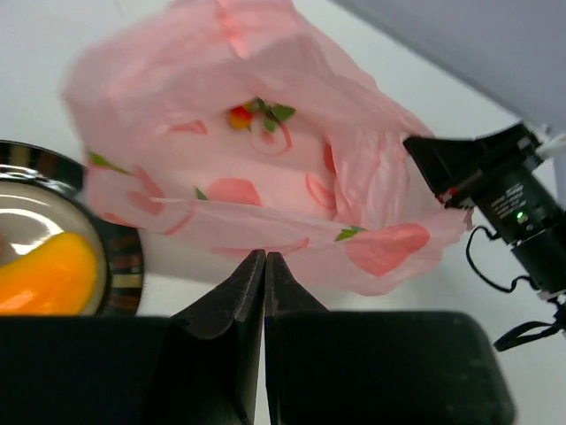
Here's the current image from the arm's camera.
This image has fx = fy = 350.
how far between the point at (x=345, y=112) and the point at (x=124, y=280)
Use metres. Answer in JSON. -> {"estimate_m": 0.280}
Is the point at (x=55, y=170) nearer the camera than the point at (x=283, y=144), or is it the reverse? Answer in JSON. -> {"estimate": "point at (x=55, y=170)"}
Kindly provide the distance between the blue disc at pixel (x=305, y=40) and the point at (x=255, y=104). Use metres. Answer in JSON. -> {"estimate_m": null}
Give a pixel on a plate, and its distance along the optical axis in metres. Answer in JSON. -> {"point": [126, 266], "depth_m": 0.306}
Do you see a mango anywhere? Answer in JSON. -> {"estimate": true}
